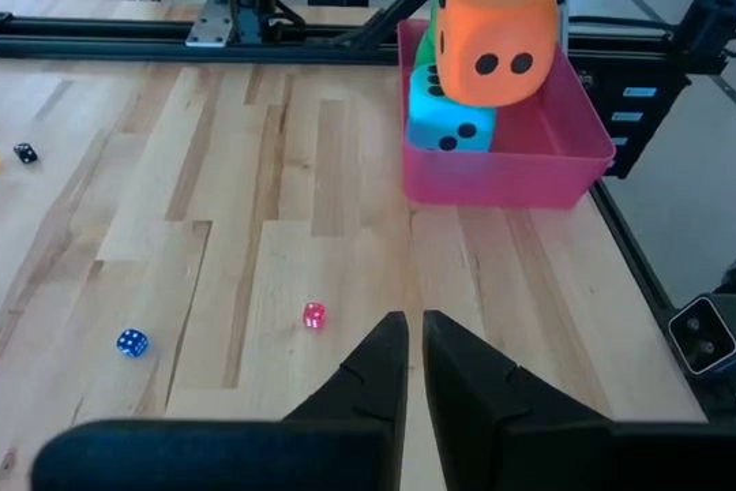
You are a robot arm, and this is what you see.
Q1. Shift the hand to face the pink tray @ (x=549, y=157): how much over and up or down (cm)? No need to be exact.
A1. 13 centimetres right and 0 centimetres up, then it's aligned.

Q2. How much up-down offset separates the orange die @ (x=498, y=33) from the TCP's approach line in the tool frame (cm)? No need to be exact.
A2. Roughly 10 centimetres up.

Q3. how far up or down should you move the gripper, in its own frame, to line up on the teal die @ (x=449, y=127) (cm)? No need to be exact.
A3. About 2 centimetres up.

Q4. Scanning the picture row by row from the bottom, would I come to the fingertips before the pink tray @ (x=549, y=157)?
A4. Yes.

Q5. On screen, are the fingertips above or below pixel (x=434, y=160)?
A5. In the image, the fingertips are below pixel (x=434, y=160).

